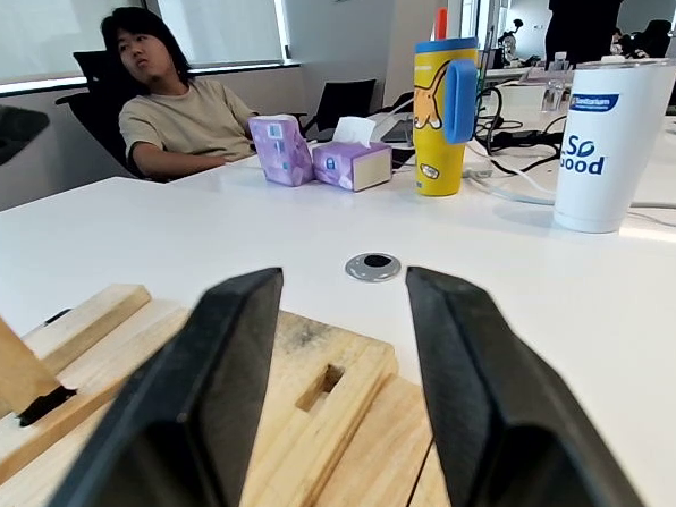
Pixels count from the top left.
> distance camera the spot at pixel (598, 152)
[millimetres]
Approximately 350 mm.
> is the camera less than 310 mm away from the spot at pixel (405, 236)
nope
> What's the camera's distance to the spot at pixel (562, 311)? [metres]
It's roughly 0.276 m from the lens.
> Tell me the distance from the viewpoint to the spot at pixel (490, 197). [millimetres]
Maybe 516 mm.
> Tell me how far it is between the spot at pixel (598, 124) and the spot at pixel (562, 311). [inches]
approx 7.8 in
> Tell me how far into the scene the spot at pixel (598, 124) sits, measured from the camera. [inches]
Maybe 13.5 in.
